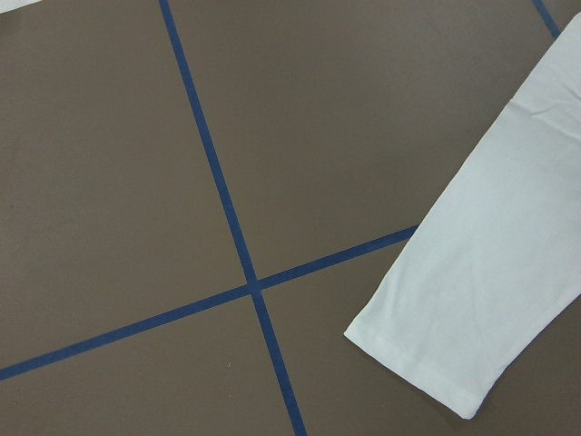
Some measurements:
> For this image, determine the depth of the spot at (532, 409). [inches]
Somewhere near 14.5 inches.
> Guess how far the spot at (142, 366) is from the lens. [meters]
Close to 0.386 meters.
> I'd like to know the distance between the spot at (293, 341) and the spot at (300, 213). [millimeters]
That's roughly 121 millimeters.
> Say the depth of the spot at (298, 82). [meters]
It's 0.455 meters away.
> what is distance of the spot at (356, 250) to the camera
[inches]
I'd say 16.1 inches.
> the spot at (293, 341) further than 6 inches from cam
Yes.
